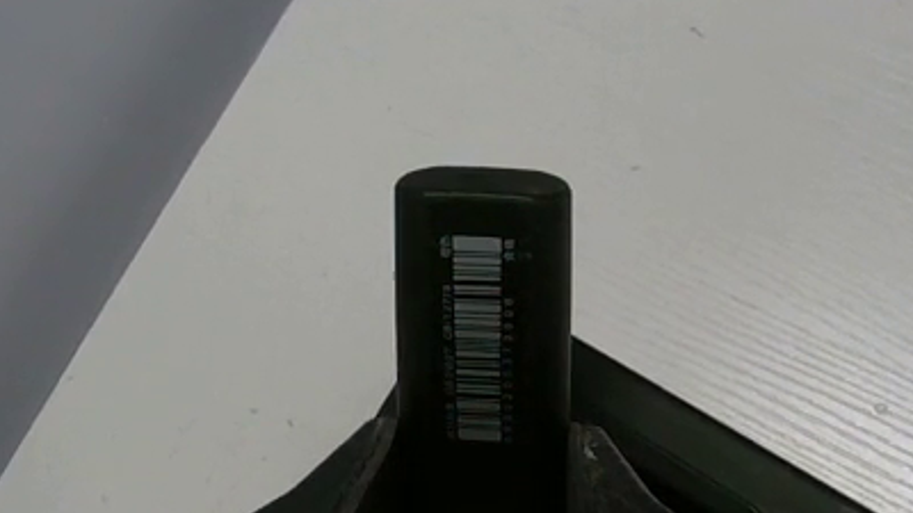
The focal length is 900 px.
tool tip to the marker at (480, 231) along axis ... 0.011 m.
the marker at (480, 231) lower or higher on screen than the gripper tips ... Higher.
